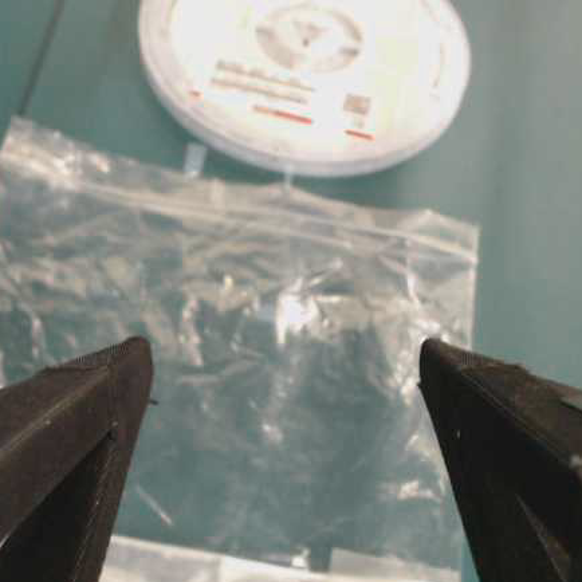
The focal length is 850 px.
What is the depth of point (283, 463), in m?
0.336
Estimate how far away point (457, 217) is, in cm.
41.4
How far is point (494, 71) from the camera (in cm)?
47.1
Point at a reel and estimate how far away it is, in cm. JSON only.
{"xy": [305, 73], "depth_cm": 43.6}
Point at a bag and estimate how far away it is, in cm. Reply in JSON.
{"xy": [227, 362], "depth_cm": 35.5}
